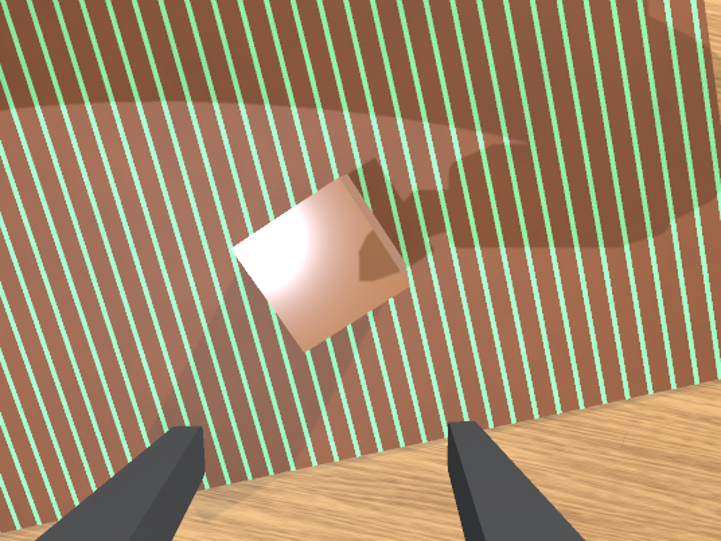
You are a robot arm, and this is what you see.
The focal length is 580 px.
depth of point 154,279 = 320 mm
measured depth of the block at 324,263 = 256 mm
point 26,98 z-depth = 305 mm
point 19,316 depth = 327 mm
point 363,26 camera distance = 291 mm
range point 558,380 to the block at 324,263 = 155 mm
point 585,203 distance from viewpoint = 302 mm
